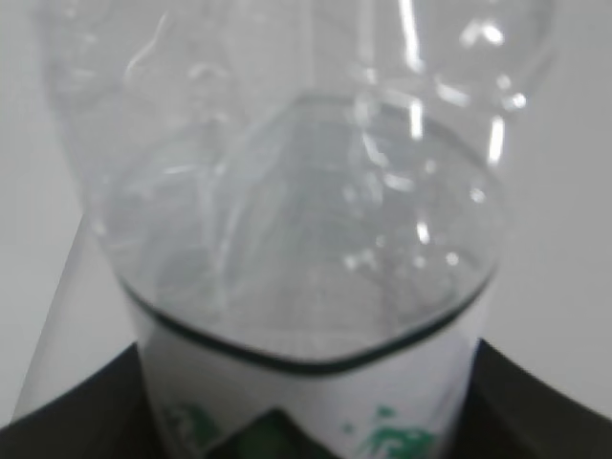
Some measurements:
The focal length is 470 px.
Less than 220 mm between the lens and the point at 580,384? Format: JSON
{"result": false}
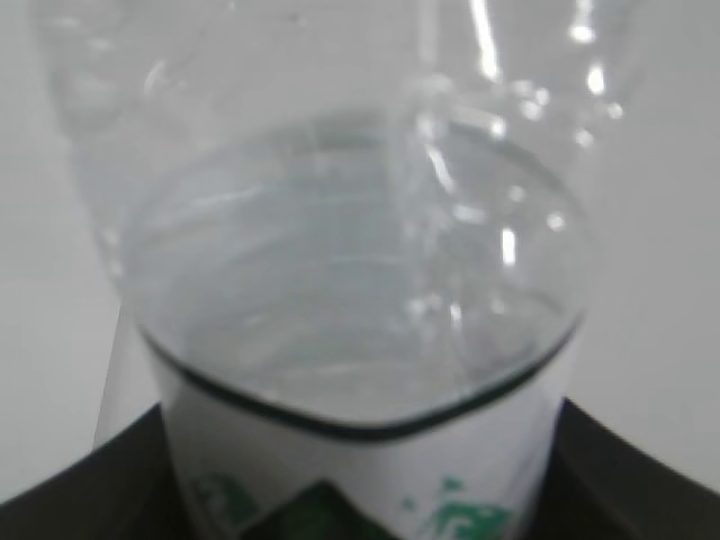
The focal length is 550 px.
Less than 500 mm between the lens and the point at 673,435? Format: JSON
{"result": true}
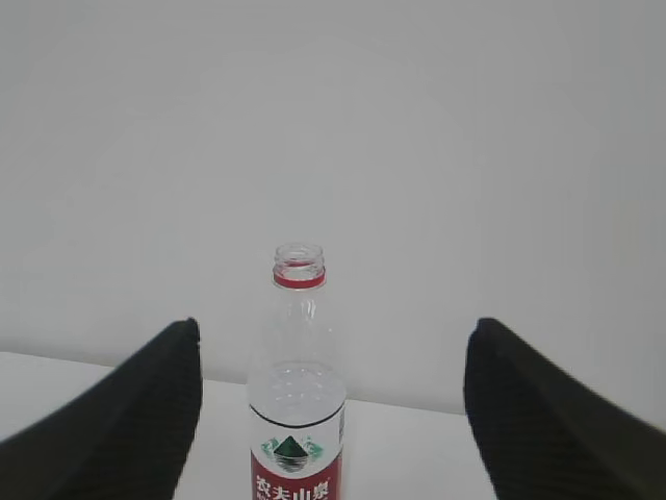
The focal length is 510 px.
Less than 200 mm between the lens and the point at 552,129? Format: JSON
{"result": false}
